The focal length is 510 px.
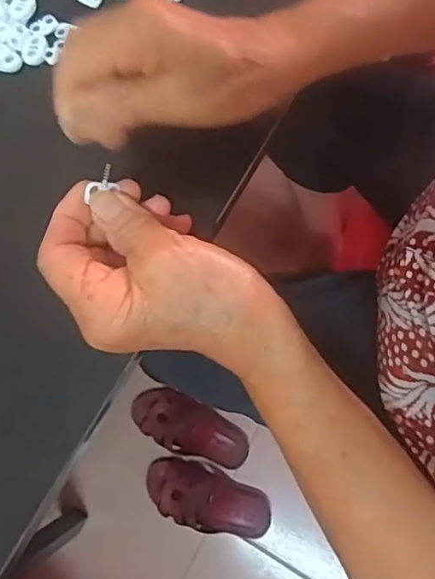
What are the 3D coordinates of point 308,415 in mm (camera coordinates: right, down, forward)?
(44, 57, 253)

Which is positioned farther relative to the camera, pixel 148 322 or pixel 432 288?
pixel 432 288

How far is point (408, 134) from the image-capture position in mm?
551

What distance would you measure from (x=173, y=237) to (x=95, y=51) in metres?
0.092

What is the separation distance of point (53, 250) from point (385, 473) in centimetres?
19.5

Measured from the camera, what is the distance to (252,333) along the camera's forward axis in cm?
24.1

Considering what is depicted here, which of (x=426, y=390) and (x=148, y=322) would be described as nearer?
(x=148, y=322)

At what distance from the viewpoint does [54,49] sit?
331 millimetres

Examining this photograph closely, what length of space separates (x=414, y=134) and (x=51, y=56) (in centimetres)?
40.5

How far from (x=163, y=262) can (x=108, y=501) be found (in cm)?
93.9

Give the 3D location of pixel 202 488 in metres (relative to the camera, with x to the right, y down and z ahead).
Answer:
(-0.019, 0.336, 0.995)

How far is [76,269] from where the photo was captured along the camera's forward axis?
9.34 inches

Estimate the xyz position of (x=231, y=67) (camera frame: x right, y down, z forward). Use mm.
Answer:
(6, -103, 222)

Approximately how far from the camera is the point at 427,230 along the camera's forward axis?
0.360 m

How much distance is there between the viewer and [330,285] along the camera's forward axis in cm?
49.0

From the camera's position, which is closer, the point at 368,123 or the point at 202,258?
the point at 202,258

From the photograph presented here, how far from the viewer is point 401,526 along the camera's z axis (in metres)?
0.268

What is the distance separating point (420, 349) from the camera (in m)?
0.361

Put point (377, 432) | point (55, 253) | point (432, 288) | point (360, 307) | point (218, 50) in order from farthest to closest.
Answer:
point (360, 307) > point (432, 288) > point (377, 432) > point (55, 253) > point (218, 50)

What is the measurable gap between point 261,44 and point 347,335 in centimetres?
27.5

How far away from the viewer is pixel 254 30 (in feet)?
0.764

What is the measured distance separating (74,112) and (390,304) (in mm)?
269

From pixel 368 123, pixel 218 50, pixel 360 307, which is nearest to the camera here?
pixel 218 50
